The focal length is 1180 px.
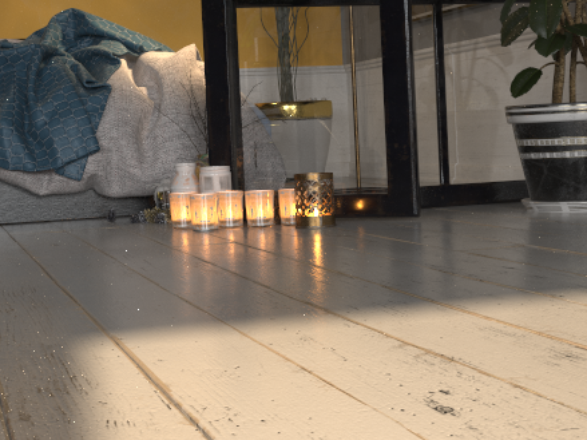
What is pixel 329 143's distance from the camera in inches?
128

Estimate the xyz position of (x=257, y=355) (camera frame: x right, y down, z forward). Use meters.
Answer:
(-0.04, 0.15, 1.35)

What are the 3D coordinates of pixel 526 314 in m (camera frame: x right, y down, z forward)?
(0.30, 0.12, 1.55)

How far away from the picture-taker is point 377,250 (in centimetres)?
243

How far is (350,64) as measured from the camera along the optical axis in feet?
10.5

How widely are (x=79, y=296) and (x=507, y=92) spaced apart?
2086 mm

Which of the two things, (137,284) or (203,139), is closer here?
(137,284)

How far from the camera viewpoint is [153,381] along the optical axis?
126 cm

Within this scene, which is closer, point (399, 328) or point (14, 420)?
point (14, 420)

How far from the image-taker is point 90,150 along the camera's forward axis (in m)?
3.61

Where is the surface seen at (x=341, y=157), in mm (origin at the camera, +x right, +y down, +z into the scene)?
(132, -173, 3241)

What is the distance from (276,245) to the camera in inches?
105

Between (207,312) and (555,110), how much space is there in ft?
5.66

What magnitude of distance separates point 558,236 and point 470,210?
0.89 meters

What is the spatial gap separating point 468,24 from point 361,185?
2.46 feet

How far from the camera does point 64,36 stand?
14.0 ft

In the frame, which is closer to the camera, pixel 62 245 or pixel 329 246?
pixel 329 246

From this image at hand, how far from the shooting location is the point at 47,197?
378 centimetres

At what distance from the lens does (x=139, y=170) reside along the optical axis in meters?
3.69

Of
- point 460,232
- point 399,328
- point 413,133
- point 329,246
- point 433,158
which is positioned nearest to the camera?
point 399,328

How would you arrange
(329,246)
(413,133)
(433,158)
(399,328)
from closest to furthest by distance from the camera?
(399,328) → (329,246) → (413,133) → (433,158)

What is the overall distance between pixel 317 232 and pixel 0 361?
1617 mm

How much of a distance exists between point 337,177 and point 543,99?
0.86 meters
